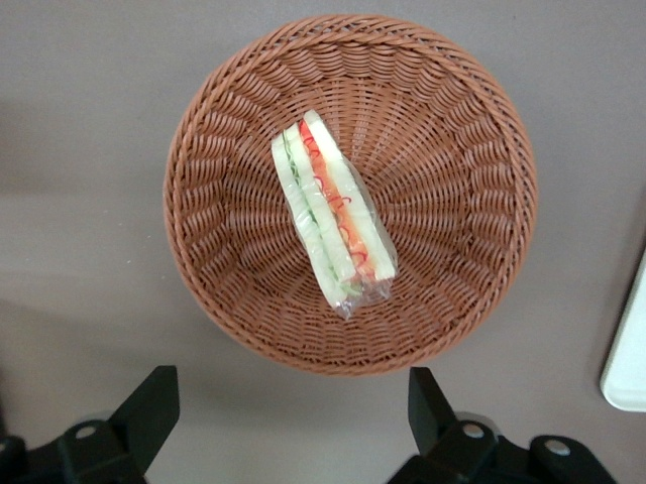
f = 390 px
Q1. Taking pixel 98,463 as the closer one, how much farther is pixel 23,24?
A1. Along the viewing axis, pixel 23,24 lies beyond pixel 98,463 by 23 centimeters.

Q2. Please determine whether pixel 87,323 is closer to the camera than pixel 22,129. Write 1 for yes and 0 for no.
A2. 0

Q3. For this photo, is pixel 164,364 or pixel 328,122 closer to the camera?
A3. Between pixel 164,364 and pixel 328,122, the one more in the foreground is pixel 328,122.

